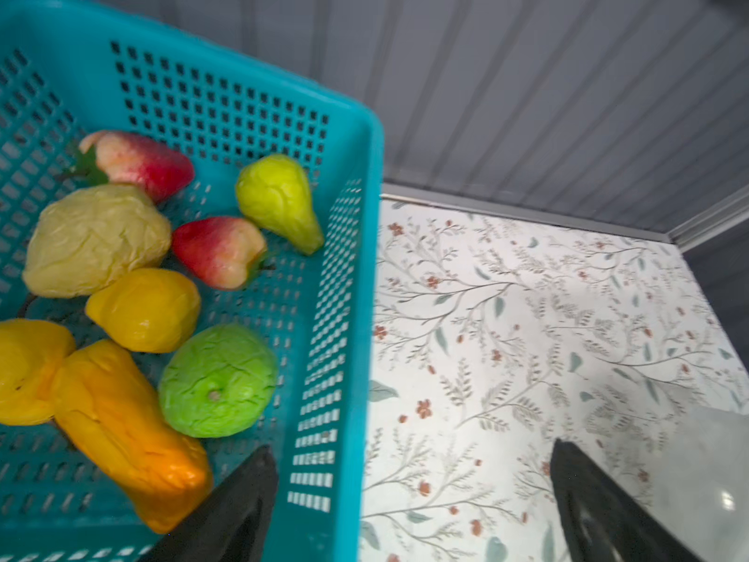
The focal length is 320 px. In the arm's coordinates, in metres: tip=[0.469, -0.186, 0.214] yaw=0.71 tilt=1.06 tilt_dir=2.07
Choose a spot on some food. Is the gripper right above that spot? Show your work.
Food: at (219, 377)
Going straight down, the gripper lands at: (350, 476)
Error right in the image ~ -0.078 m
Error up in the image ~ 0.050 m
Image right, in the arm's axes = (cos(yaw), sin(yaw)) = (cos(0.71), sin(0.71)) = (0.758, 0.652)
Image up, in the arm's axes = (-sin(yaw), cos(yaw)) = (-0.652, 0.758)
Move = error right * image right + error up * image up = -0.078 * (0.758, 0.652) + 0.050 * (-0.652, 0.758) = (-0.092, -0.013) m
New position = tip + move = (0.469, -0.186) + (-0.092, -0.013) = (0.377, -0.199) m
Distance to move = sqrt((-0.092)**2 + (-0.013)**2) = 0.093 m
Lined up (within 0.02 m)? 0.093 >= 0.02, so no
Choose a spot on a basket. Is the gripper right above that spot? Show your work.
Basket: at (72, 67)
Going straight down, the gripper lands at: (350, 476)
Error right in the image ~ -0.239 m
Error up in the image ~ 0.258 m
Image right, in the arm's axes = (cos(yaw), sin(yaw)) = (cos(0.71), sin(0.71)) = (0.758, 0.652)
Image up, in the arm's axes = (-sin(yaw), cos(yaw)) = (-0.652, 0.758)
Move = error right * image right + error up * image up = -0.239 * (0.758, 0.652) + 0.258 * (-0.652, 0.758) = (-0.349, 0.040) m
New position = tip + move = (0.469, -0.186) + (-0.349, 0.040) = (0.120, -0.146) m
Distance to move = sqrt((-0.349)**2 + 0.040**2) = 0.351 m
Lined up (within 0.02 m)? 0.351 >= 0.02, so no
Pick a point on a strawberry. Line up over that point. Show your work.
Strawberry: at (219, 247)
Going straight down, the gripper lands at: (350, 476)
Error right in the image ~ -0.107 m
Error up in the image ~ 0.146 m
Image right, in the arm's axes = (cos(yaw), sin(yaw)) = (cos(0.71), sin(0.71)) = (0.758, 0.652)
Image up, in the arm's axes = (-sin(yaw), cos(yaw)) = (-0.652, 0.758)
Move = error right * image right + error up * image up = -0.107 * (0.758, 0.652) + 0.146 * (-0.652, 0.758) = (-0.176, 0.041) m
New position = tip + move = (0.469, -0.186) + (-0.176, 0.041) = (0.293, -0.145) m
Distance to move = sqrt((-0.176)**2 + 0.041**2) = 0.181 m
Already lined up (within 0.02 m)? 0.181 >= 0.02, so no
